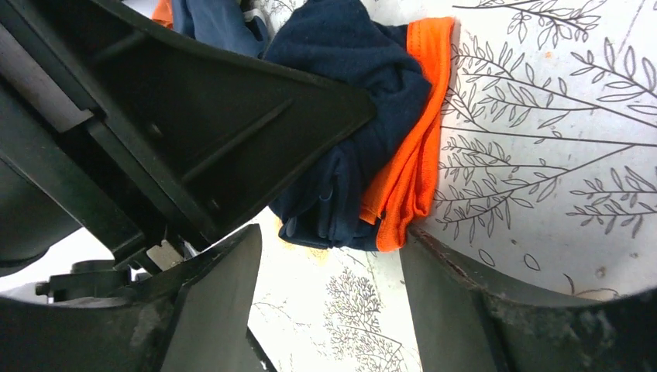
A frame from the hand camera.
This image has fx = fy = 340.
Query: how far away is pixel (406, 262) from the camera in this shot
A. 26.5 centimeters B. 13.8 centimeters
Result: B
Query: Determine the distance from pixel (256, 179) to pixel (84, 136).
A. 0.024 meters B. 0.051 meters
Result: B
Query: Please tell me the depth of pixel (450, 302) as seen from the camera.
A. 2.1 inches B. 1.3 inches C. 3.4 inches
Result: C
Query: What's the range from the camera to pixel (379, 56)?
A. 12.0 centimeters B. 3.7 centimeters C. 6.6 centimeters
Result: A
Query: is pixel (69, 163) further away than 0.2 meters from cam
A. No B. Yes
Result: A
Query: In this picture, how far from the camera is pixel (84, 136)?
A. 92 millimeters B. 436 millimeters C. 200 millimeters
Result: A
